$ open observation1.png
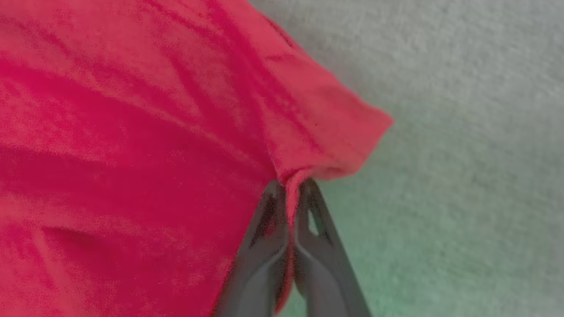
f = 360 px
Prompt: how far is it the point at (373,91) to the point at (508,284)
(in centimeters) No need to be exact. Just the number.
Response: 8

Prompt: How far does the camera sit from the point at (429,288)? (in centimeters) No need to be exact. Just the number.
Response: 13

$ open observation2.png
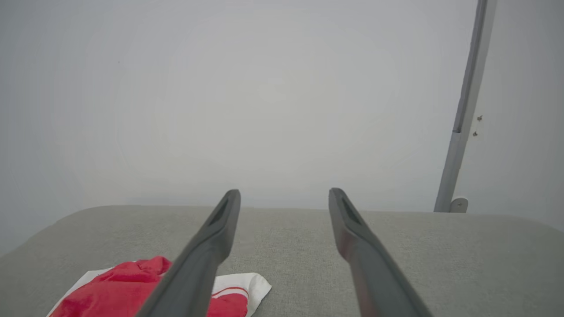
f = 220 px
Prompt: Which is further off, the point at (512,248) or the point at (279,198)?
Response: point at (279,198)

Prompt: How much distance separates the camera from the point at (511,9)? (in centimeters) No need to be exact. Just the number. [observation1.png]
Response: 13

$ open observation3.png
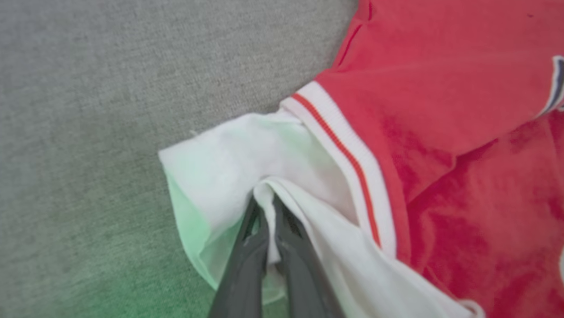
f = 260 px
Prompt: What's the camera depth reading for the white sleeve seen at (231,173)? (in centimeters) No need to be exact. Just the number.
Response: 9

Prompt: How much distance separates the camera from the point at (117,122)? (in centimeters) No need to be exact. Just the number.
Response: 10

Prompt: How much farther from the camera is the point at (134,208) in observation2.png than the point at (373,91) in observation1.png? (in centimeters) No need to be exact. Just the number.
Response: 39

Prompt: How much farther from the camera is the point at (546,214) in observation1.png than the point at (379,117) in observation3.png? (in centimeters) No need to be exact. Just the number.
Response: 2

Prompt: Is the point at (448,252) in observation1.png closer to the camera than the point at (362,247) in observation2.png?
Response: no

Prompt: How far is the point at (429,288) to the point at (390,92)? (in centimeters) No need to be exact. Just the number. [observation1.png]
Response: 7

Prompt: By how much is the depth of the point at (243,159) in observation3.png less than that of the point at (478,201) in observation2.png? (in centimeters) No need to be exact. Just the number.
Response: 48

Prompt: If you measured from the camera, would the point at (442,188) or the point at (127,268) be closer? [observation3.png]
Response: point at (127,268)

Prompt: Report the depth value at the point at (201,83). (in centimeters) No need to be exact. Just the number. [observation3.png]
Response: 11

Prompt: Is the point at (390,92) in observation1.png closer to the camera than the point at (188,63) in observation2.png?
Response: yes

